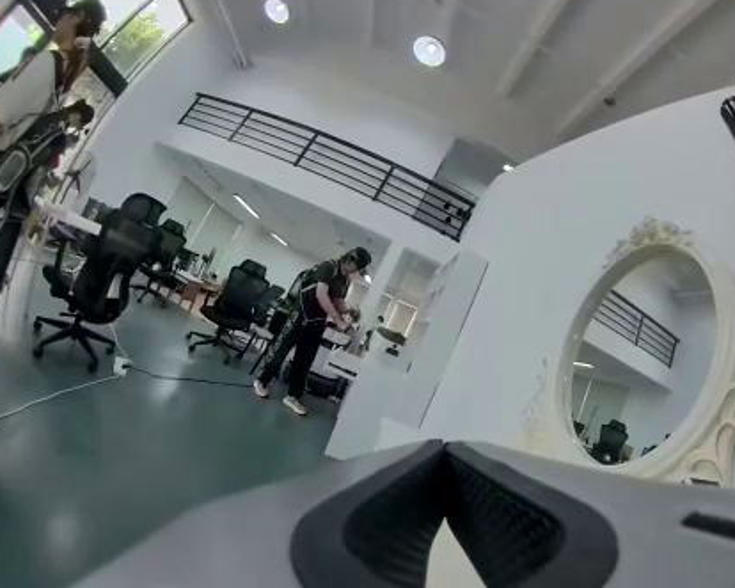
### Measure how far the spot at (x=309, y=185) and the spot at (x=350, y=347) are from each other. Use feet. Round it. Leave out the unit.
9

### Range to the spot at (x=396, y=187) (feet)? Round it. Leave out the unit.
14

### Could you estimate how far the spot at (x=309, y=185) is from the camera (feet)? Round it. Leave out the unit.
14

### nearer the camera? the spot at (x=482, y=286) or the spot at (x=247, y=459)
spot at (x=247, y=459)

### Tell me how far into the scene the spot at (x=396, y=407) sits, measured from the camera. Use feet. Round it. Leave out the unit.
6

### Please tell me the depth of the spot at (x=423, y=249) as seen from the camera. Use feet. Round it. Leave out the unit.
13

